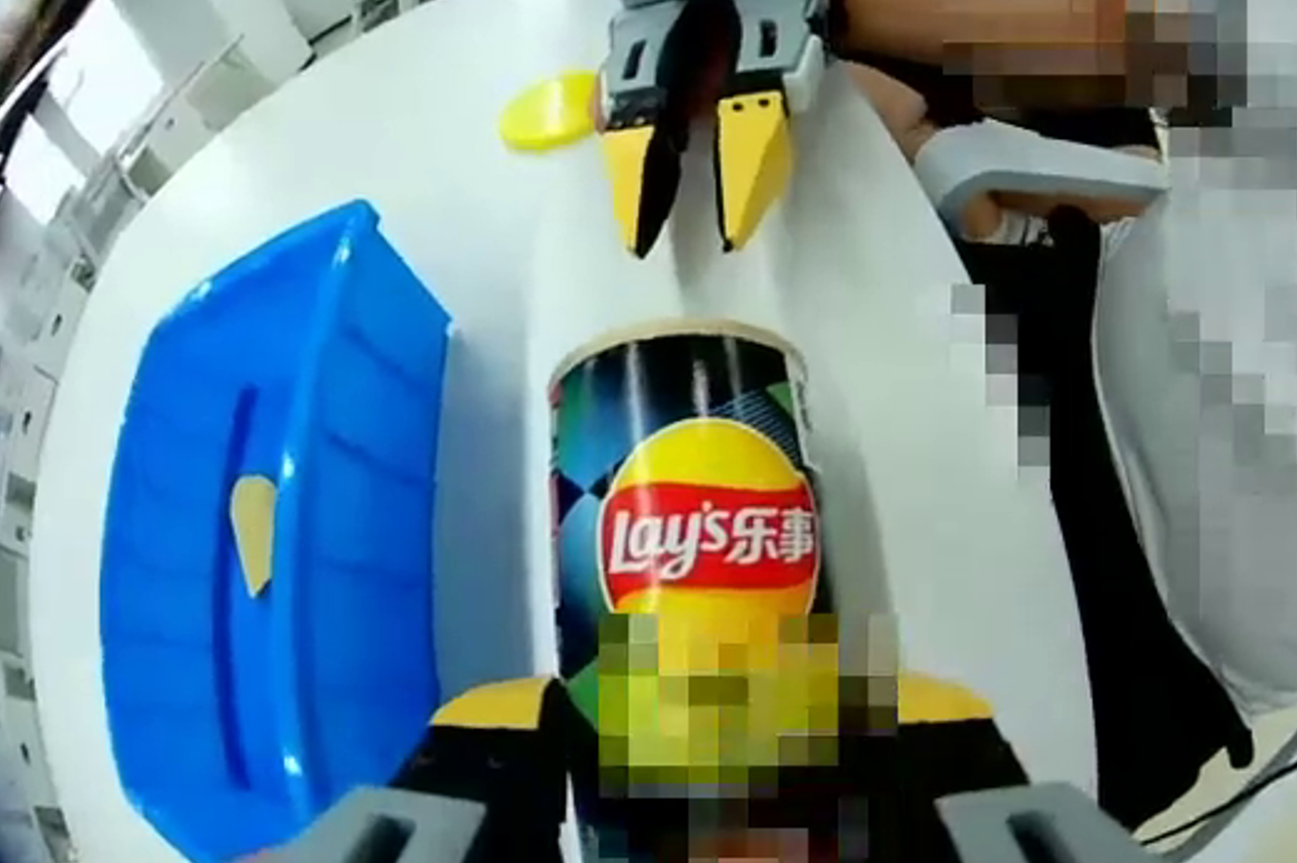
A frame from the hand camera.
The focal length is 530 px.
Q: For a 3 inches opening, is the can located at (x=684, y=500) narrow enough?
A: yes
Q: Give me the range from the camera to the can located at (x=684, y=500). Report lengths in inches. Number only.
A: 3.9
